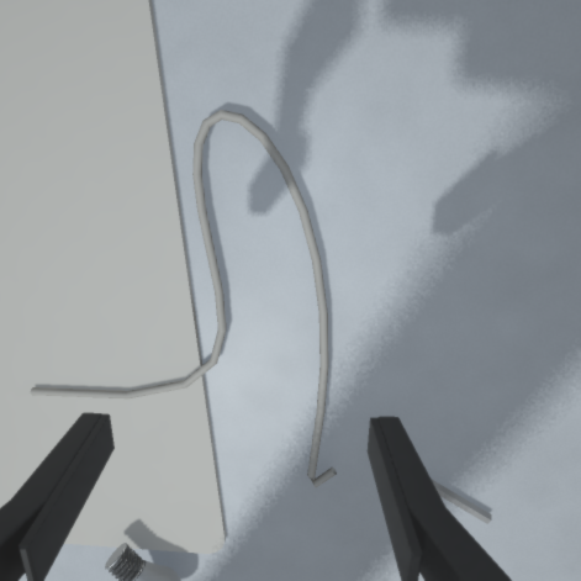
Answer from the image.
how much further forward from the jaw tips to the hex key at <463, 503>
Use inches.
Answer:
Around 2.4 in.
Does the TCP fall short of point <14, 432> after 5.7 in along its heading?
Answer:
No.
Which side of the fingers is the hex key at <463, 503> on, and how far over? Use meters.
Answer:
Right: 0.090 m.
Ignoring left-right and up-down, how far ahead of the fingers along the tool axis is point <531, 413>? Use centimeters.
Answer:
Around 6.5 cm.
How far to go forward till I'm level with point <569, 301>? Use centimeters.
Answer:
Around 6.7 cm.
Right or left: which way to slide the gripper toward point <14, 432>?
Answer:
Left.
